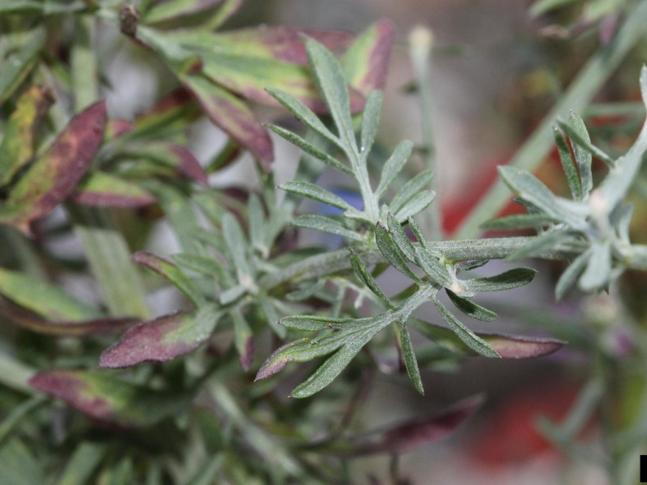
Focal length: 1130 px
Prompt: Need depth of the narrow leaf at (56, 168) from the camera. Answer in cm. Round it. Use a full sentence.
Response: The camera is separated from the narrow leaf at (56, 168) by 18 cm.

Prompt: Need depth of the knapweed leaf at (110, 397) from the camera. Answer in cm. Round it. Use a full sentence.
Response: The camera is separated from the knapweed leaf at (110, 397) by 19 cm.

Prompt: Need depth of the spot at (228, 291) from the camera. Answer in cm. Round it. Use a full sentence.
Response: The camera is separated from the spot at (228, 291) by 17 cm.

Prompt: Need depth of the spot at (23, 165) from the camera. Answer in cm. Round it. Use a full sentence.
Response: The camera is separated from the spot at (23, 165) by 18 cm.

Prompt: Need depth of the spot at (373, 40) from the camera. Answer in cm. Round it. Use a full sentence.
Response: The camera is separated from the spot at (373, 40) by 19 cm.

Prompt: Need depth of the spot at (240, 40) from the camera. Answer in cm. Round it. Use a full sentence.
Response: The camera is separated from the spot at (240, 40) by 19 cm.

